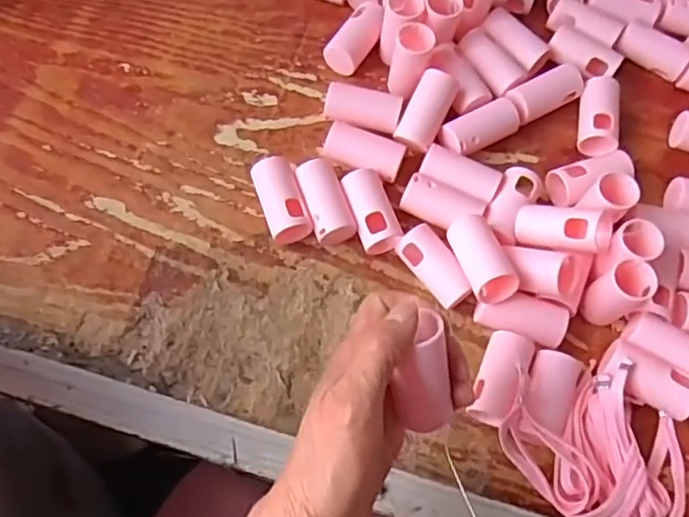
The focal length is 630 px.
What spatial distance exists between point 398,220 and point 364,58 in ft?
0.509

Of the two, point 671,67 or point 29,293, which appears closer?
point 29,293

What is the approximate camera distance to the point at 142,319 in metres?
0.458

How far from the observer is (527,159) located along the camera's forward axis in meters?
0.530

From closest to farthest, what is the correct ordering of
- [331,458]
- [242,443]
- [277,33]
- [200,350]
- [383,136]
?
1. [331,458]
2. [242,443]
3. [200,350]
4. [383,136]
5. [277,33]

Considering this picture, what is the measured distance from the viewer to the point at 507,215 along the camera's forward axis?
47.8 centimetres

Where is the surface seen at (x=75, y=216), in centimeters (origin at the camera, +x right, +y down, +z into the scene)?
(-20.7, -3.2, 48.4)

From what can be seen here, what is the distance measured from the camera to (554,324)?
0.451 metres

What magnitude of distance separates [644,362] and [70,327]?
15.89 inches

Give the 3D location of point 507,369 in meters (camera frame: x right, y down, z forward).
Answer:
(0.111, 0.076, 0.429)

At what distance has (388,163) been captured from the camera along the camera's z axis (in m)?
0.496

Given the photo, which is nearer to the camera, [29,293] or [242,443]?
[242,443]

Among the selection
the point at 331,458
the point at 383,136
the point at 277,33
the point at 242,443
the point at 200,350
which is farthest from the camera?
the point at 277,33

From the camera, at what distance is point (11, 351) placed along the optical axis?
428 millimetres

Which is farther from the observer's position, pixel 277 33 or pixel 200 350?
pixel 277 33

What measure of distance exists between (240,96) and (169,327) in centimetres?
20.8

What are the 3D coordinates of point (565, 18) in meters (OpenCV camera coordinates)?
(0.196, -0.214, 0.559)

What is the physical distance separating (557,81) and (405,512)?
0.365 meters

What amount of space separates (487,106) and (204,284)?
0.265m

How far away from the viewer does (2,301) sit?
0.457 meters

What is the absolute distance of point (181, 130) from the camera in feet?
1.707

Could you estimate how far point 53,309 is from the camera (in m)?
0.457

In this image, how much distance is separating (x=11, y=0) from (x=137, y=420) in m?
0.401
